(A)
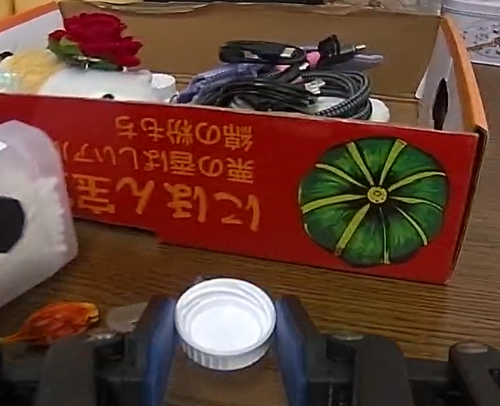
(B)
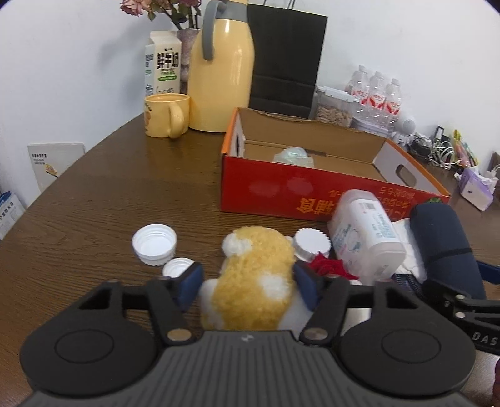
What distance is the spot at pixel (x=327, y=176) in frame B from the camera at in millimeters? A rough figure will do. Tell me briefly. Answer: Roughly 234 millimetres from the viewpoint.
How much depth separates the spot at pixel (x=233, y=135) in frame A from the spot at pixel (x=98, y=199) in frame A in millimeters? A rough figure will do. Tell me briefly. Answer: 37 millimetres farther.
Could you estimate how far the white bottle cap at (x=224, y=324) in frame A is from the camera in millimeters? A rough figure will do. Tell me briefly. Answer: Somewhere near 145 millimetres.
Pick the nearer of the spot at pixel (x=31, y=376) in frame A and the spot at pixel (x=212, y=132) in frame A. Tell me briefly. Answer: The spot at pixel (x=31, y=376) in frame A is closest.
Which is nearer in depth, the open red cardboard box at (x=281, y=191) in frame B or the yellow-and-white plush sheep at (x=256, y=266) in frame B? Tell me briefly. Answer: The yellow-and-white plush sheep, I think.
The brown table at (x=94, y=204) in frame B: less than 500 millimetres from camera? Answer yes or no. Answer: Yes.
